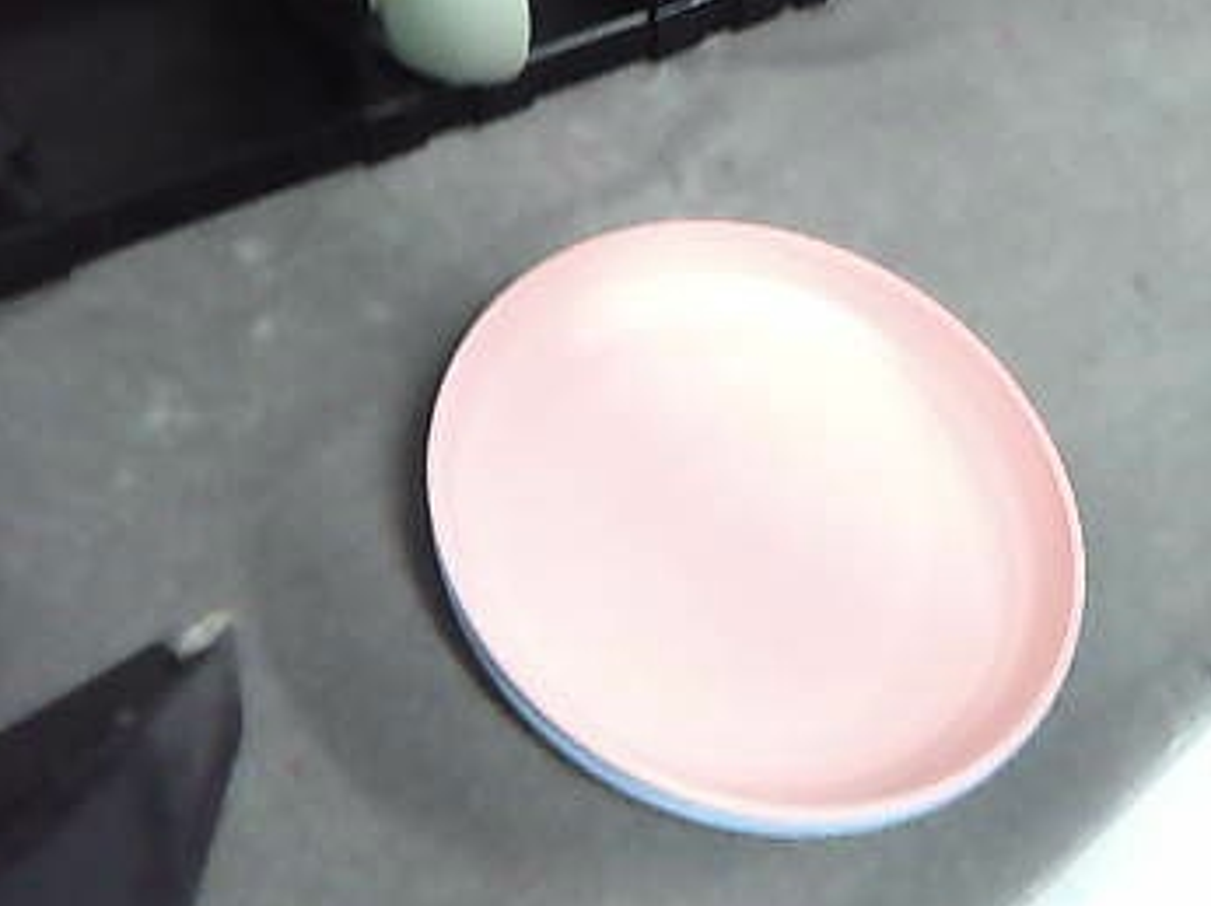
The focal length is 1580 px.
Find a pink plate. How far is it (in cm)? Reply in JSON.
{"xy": [757, 526], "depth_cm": 48.7}
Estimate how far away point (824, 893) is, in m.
0.43
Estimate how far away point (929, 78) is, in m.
0.65
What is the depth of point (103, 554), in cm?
43.7
